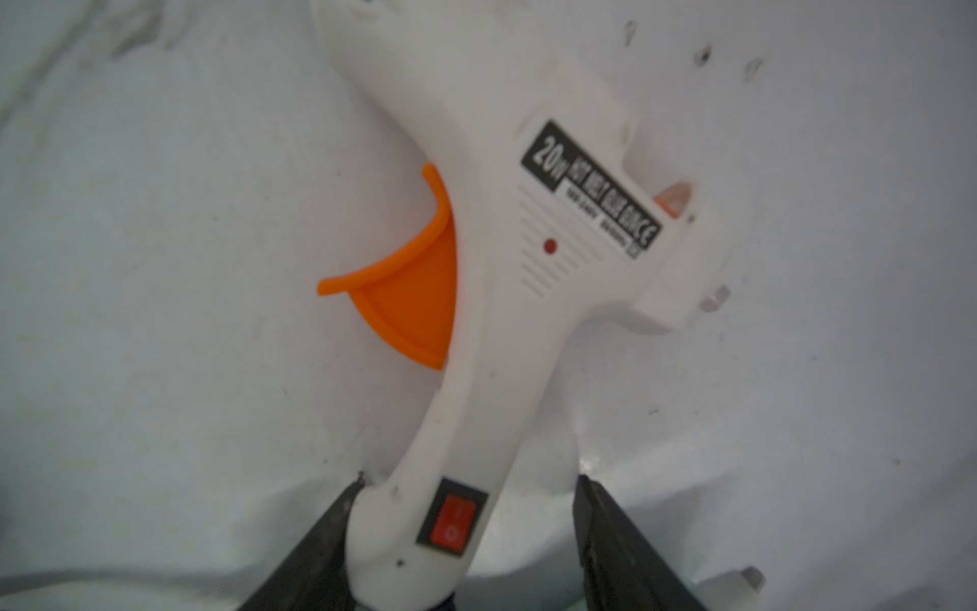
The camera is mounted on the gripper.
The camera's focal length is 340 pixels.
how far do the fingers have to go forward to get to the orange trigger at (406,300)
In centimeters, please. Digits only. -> 0.8
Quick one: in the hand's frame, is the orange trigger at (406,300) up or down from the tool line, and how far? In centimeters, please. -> up 5.4
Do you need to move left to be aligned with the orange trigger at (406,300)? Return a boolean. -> true
